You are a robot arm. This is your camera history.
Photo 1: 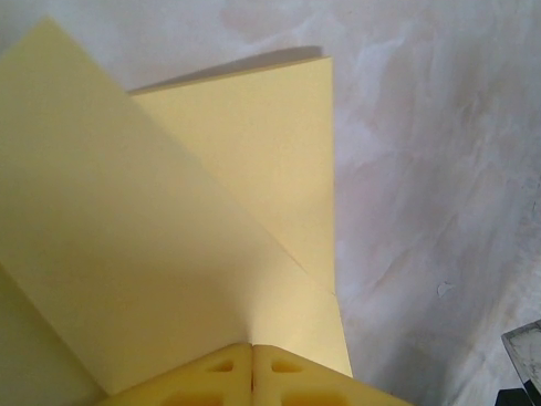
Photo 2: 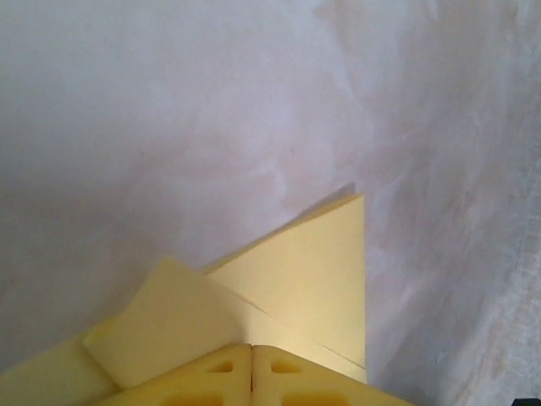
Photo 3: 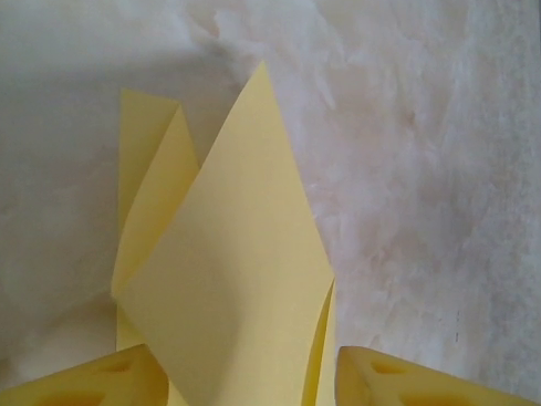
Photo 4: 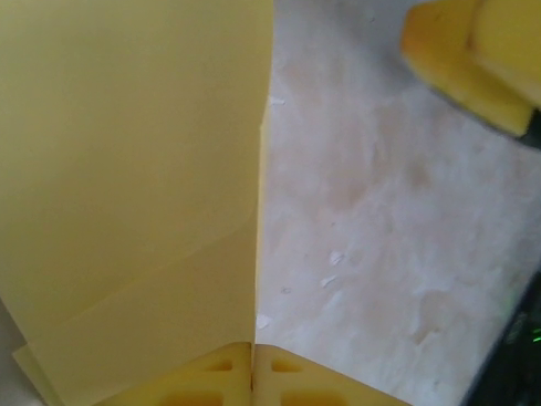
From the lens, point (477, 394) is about 29.3 cm away.
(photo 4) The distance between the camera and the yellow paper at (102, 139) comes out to 11.1 cm.
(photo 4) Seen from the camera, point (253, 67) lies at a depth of 15.2 cm.
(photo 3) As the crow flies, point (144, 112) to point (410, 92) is 18.3 cm.
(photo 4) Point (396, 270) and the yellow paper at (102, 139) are 16.2 cm apart.
